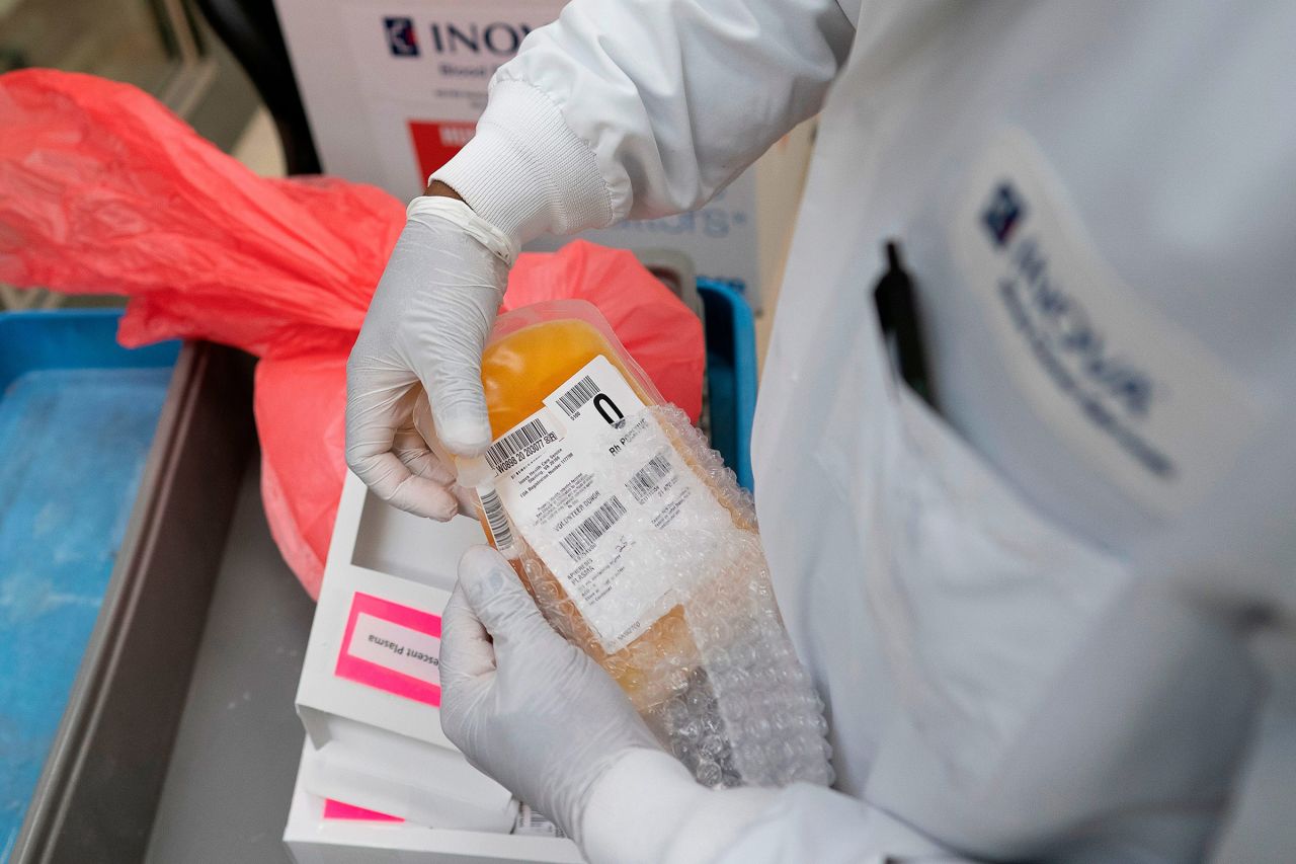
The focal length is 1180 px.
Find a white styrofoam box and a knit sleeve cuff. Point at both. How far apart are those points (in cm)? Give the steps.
White styrofoam box: pixel (390, 670), depth ≈ 59.3 cm
Knit sleeve cuff: pixel (528, 167), depth ≈ 56.8 cm
Offset in the image plane ≈ 25.8 cm
Depth offset = 59.3 − 56.8 = 2.5 cm
Total distance = √(offset in the image plane² + depth offset²) = √(25.8² + 2.5²) = 25.9 cm
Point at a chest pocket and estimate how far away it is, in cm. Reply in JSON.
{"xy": [953, 568], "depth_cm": 37.5}
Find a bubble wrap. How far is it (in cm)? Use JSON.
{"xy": [703, 629], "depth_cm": 54.2}
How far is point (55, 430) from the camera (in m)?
0.797
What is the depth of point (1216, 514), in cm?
32.4
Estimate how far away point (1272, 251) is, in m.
0.315
